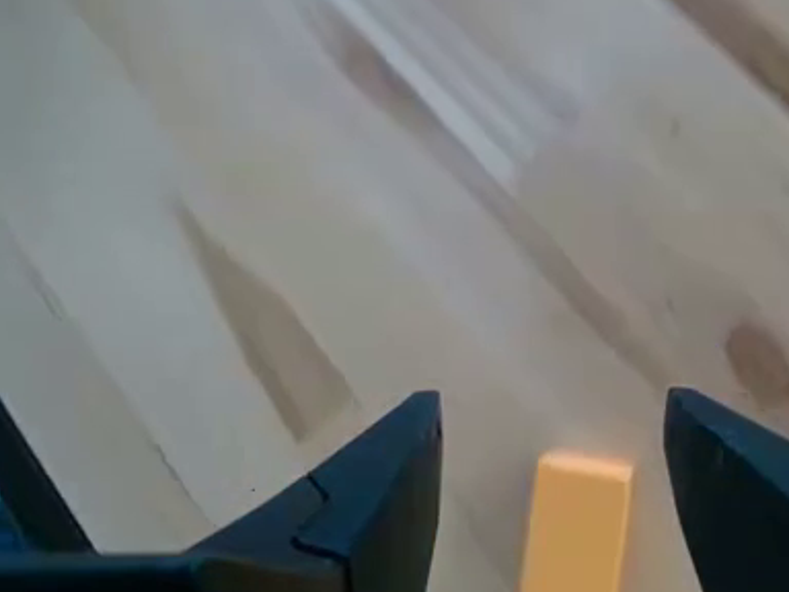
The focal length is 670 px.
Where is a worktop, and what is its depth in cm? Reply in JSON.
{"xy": [691, 177], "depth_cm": 23.3}
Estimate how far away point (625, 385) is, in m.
0.23
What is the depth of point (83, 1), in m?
0.31
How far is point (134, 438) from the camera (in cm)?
28.2
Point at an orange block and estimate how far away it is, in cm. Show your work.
Location: (572, 547)
Edge pixels: (522, 554), (624, 569)
Size in the image = sqrt((624 - 522)^2 + (569 - 554)^2) = 103 px
Real size ≈ 3.1 cm
Distance = focal length * real size / size in the image = 670 * 3.1 / 103 = 20.2 cm
